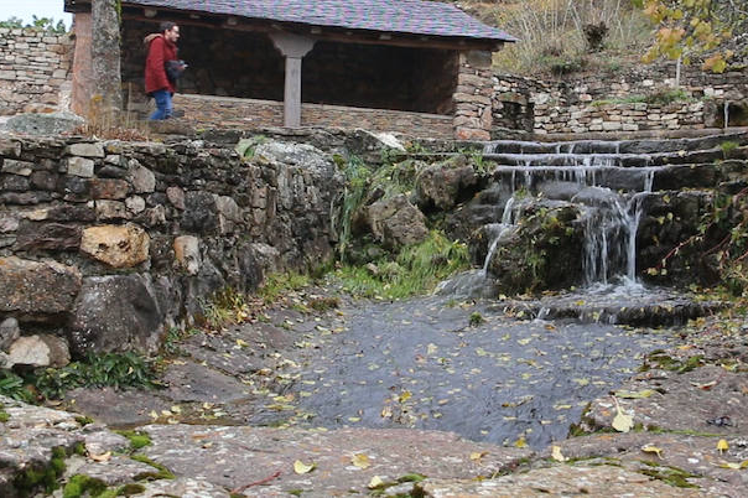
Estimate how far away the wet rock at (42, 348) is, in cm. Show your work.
Endpoints: (6, 351), (69, 350)
Real size: about 32.3 cm
Size in pixels = sqrt((69 - 6)^2 + (351 - 350)^2) = 63 px
Focal length: about 770 px
Depth = focal length * real size / size in pixels = 770 * 32.3 / 63 = 394.8 cm
